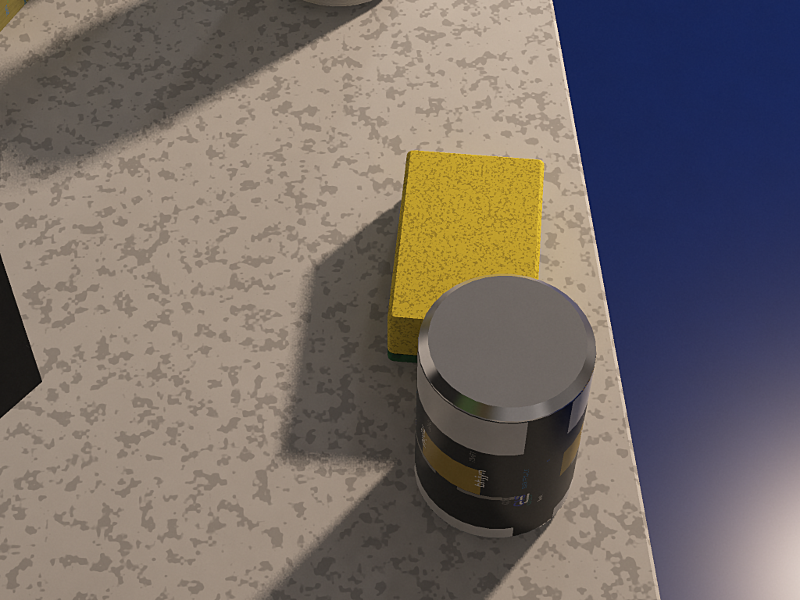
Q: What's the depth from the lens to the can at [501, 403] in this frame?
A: The can at [501, 403] sits about 24.8 inches away.
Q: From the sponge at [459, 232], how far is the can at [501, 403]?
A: About 6.4 inches apart.
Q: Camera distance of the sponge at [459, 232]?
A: Its depth is about 30.5 inches.
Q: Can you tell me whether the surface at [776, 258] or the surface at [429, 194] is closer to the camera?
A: The surface at [429, 194] is nearer.
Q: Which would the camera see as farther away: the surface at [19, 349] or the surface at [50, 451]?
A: That's the surface at [50, 451].
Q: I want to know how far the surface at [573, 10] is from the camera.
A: I'd estimate 86.5 inches.
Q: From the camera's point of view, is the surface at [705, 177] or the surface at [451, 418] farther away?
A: The surface at [705, 177], by depth.
